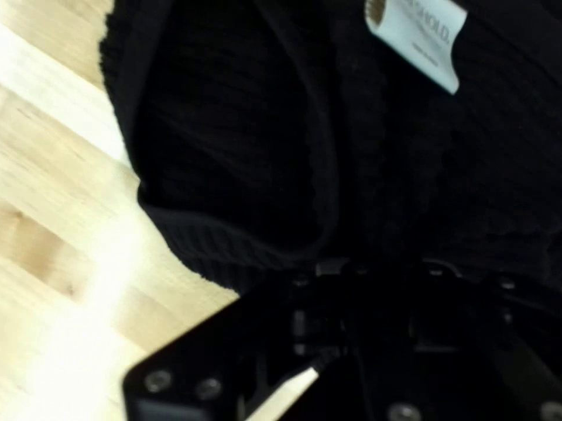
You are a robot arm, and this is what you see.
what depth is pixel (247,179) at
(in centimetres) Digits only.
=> 16.3
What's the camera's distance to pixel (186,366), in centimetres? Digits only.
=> 8.8
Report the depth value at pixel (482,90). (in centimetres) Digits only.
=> 15.3
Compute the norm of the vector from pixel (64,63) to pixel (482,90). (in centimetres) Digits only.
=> 20.5
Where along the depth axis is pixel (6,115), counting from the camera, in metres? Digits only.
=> 0.237
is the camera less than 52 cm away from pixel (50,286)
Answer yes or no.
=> yes
